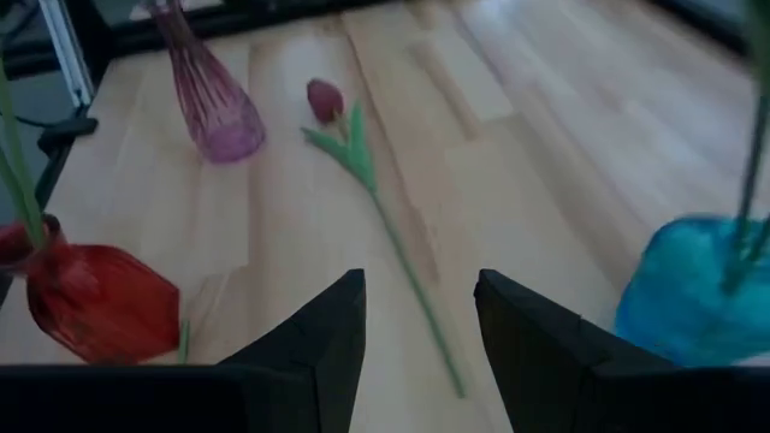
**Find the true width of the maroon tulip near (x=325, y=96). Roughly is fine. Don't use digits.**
Three centimetres.

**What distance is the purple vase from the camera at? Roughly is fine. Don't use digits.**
Thirty-six centimetres.

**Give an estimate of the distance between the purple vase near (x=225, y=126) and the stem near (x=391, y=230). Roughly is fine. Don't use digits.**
Nineteen centimetres.

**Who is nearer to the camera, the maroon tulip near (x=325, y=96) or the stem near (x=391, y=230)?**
The stem.

